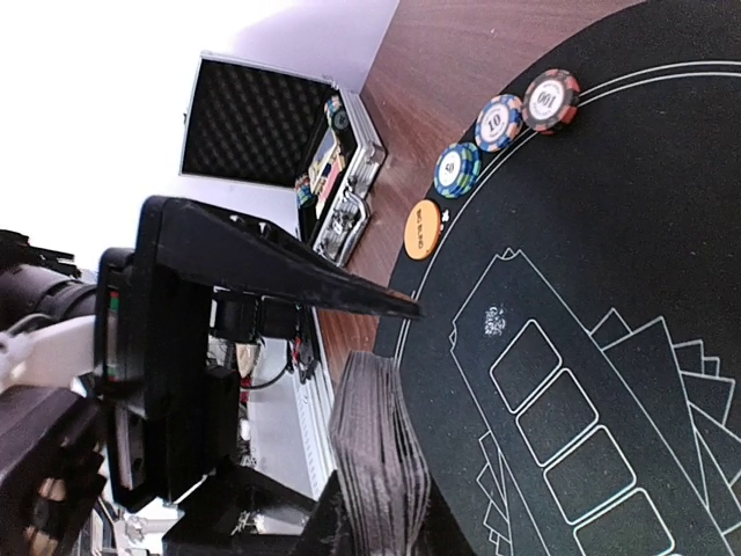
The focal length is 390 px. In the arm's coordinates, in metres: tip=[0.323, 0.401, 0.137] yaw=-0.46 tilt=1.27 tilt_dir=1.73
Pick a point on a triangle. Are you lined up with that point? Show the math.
Triangle: pixel (642, 358)
Going straight down, the gripper lands at: (382, 485)
Error right in the image: about 0.023 m
Error up in the image: about 0.037 m
Image right, in the arm's axes = (cos(yaw), sin(yaw)) = (cos(-0.46), sin(-0.46)) = (0.896, -0.444)
Image up, in the arm's axes = (-sin(yaw), cos(yaw)) = (0.444, 0.896)
Move = error right * image right + error up * image up = 0.023 * (0.896, -0.444) + 0.037 * (0.444, 0.896) = (0.037, 0.023) m
Goal = tip + move = (0.323, 0.401) + (0.037, 0.023) = (0.360, 0.424) m
Distance to move = sqrt(0.037^2 + 0.023^2) = 0.044 m
Lined up (within 0.02 m)? 0.044 >= 0.02, so no
